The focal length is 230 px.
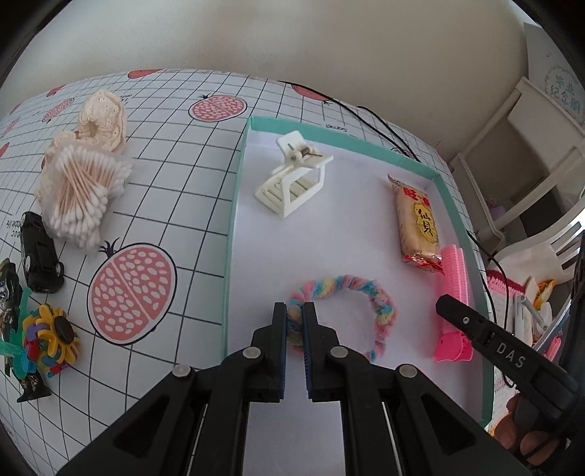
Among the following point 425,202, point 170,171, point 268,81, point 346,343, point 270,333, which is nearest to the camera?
point 270,333

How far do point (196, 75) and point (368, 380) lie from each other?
0.39m

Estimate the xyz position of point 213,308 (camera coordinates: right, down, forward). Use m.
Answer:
(-0.046, 0.033, 0.125)

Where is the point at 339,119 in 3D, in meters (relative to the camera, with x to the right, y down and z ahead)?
(0.064, -0.178, 0.261)

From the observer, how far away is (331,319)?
13.9cm

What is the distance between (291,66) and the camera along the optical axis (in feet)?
0.98

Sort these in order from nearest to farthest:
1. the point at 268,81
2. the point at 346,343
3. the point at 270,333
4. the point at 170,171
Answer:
the point at 270,333, the point at 346,343, the point at 170,171, the point at 268,81

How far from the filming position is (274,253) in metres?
0.15

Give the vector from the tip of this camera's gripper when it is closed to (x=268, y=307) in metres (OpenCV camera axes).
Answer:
(-0.013, -0.002, 0.001)

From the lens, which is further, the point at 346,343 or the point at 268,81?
the point at 268,81

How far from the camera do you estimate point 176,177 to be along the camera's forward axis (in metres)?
0.16

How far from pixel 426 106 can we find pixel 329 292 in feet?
1.41

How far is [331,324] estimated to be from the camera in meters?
0.14

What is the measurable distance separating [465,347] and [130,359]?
236mm

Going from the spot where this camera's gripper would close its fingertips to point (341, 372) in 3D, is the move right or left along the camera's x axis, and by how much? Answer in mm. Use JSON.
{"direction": "right", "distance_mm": 17}

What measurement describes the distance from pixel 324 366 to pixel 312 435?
0.08 m

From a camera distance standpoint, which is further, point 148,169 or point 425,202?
point 425,202

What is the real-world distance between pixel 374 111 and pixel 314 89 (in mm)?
123

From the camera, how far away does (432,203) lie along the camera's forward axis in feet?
0.76

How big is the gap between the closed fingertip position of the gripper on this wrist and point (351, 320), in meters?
0.04

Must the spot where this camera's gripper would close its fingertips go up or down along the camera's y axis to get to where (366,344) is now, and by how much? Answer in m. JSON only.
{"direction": "down", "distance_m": 0.028}

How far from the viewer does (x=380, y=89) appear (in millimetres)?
313

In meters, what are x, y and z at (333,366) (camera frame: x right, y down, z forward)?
(0.015, 0.041, 0.071)

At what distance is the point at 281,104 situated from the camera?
0.790ft

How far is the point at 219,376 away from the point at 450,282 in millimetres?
190

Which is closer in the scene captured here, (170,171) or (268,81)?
(170,171)

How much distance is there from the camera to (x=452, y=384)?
140mm
